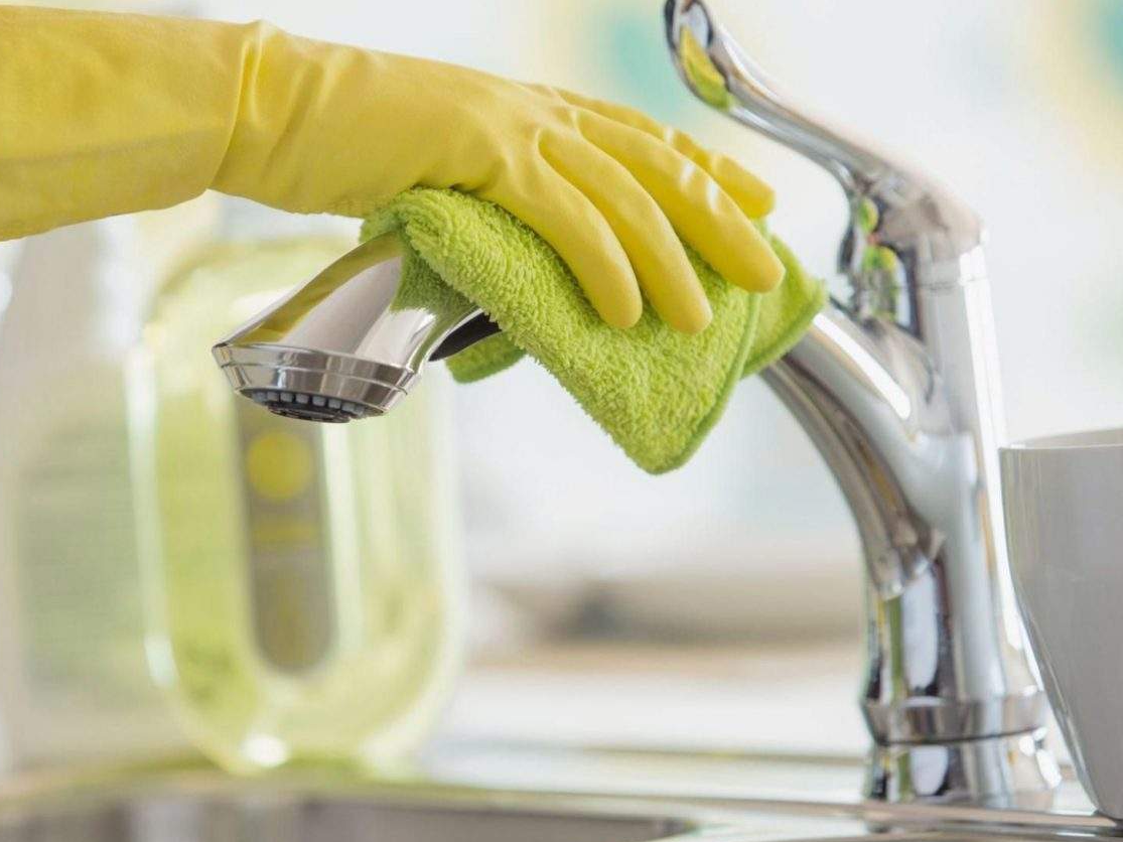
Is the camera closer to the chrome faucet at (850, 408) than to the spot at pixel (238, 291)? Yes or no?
yes
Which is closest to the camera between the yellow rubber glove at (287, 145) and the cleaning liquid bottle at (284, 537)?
the yellow rubber glove
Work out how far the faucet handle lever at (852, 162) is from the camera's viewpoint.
82.4cm
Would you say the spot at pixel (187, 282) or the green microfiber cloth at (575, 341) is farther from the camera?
the spot at pixel (187, 282)
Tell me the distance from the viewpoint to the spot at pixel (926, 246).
83.0cm
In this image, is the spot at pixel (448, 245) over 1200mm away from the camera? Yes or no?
no
